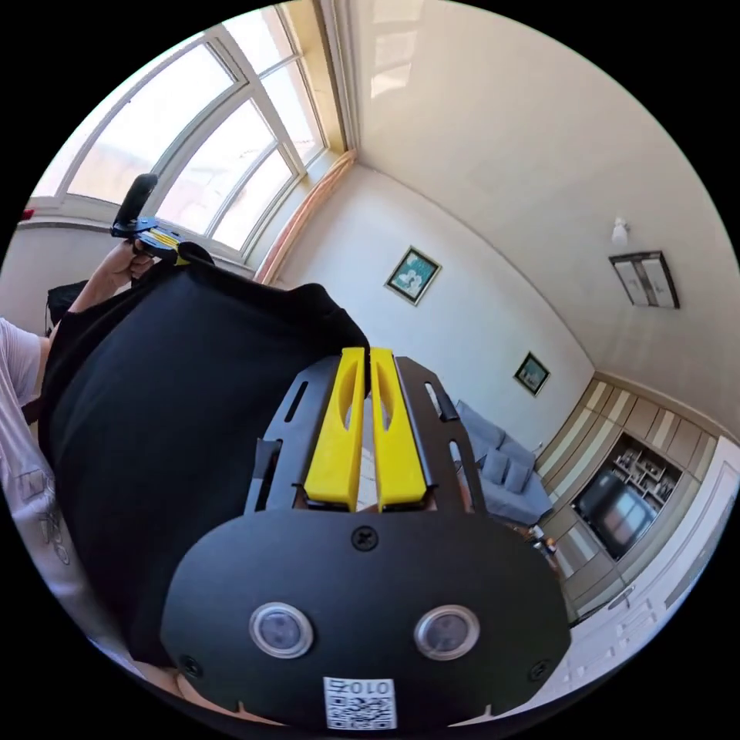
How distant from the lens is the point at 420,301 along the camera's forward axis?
2.499 metres

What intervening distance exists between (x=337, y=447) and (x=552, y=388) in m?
3.743

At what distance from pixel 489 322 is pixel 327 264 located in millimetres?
2191

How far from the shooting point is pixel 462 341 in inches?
101.42

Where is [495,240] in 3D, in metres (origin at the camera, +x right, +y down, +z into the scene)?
(1.586, -1.741, 2.176)

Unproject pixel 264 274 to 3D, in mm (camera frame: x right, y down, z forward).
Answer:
(-1204, -1146, 2100)

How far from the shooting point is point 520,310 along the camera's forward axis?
2.425 meters

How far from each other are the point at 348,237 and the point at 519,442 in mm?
3802

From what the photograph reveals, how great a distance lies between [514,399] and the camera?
267.8 centimetres

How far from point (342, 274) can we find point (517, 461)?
11.589ft

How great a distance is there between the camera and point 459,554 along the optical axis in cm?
4.0

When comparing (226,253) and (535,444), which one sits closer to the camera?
(226,253)

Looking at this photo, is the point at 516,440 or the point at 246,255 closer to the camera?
the point at 246,255

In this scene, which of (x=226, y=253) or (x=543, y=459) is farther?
(x=543, y=459)

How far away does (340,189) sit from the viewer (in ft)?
7.145

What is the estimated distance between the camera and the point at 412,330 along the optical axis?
8.480 ft

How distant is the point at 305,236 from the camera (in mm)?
2341

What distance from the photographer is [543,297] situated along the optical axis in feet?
7.723

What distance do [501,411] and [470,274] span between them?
191.3cm

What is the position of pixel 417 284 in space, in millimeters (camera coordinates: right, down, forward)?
(556, -1128, 2455)

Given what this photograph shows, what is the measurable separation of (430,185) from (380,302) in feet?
5.437
